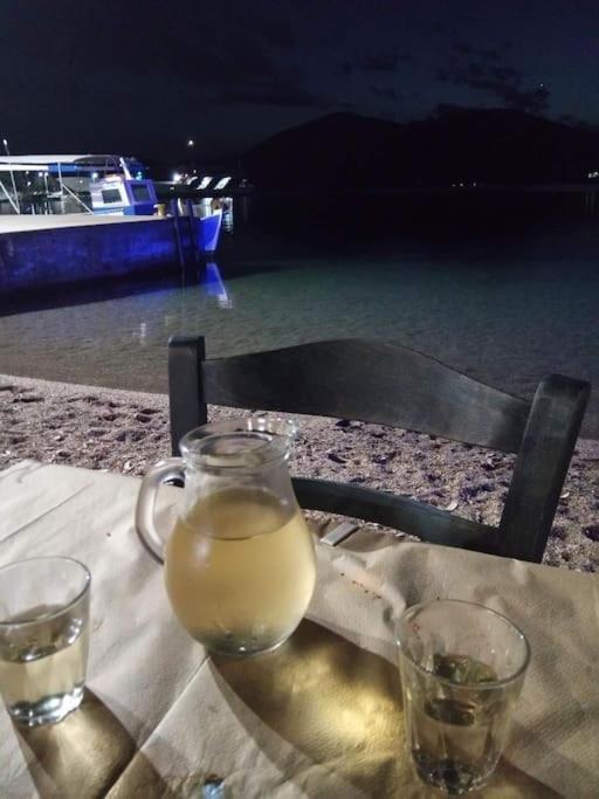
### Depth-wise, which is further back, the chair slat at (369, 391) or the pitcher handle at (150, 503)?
The chair slat.

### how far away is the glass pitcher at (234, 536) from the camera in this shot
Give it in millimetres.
Roughly 635 millimetres.

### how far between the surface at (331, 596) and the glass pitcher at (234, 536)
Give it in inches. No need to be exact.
Roughly 5 inches.

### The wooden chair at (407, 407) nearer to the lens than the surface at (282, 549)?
No.

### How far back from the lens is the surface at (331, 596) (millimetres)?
Roughly 727 millimetres.

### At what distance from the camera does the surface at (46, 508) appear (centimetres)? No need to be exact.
Roughly 86 centimetres.

